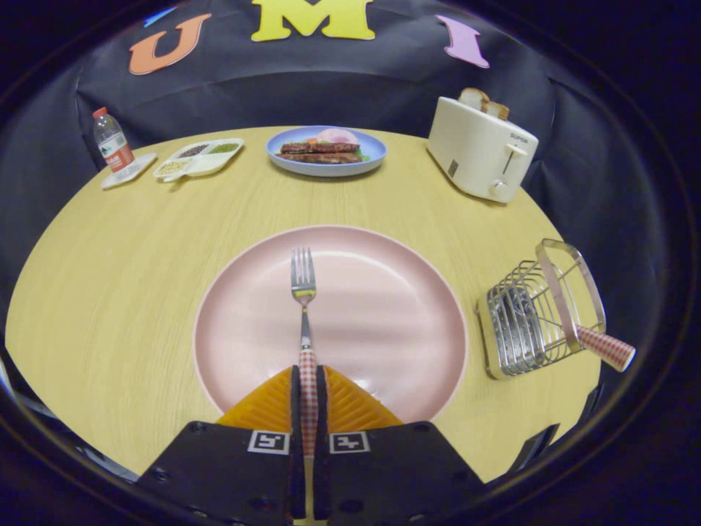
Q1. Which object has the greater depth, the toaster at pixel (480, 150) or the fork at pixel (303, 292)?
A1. toaster

